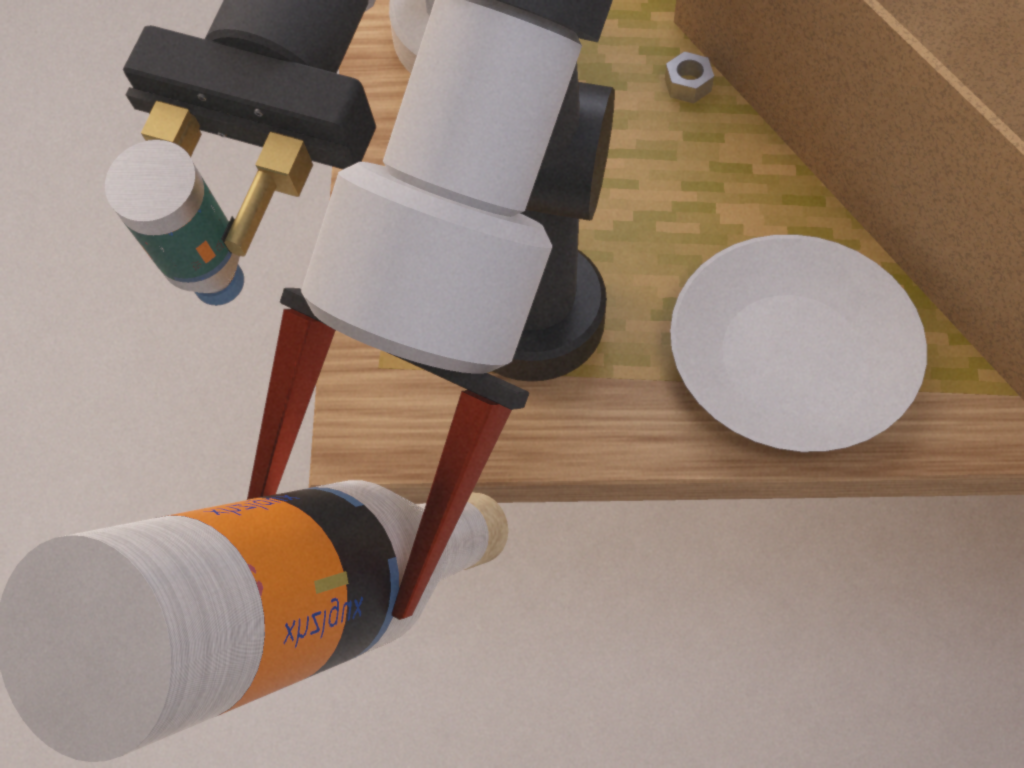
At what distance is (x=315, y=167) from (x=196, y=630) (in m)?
1.802

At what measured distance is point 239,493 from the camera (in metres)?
1.814

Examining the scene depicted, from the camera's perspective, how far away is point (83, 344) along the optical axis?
1936 mm

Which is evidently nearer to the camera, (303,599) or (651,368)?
(303,599)

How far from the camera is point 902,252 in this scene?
3.004 ft

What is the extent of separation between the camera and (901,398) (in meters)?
0.851

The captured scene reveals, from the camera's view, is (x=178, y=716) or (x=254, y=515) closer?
(x=178, y=716)

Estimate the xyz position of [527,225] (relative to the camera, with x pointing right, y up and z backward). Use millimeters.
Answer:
(5, 49, -414)

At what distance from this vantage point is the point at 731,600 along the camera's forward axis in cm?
172.6

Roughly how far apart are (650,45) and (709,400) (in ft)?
1.073

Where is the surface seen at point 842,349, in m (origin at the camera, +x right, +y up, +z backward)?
(0.221, 0.023, -0.890)

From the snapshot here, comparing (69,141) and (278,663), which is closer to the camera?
(278,663)

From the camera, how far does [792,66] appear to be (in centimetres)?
92.6

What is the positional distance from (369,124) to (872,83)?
333 mm

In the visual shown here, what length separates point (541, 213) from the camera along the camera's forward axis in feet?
2.485

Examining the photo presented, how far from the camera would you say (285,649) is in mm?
386

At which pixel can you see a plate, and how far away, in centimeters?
(798, 343), 89.3 centimeters

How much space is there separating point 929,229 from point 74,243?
1.489 metres
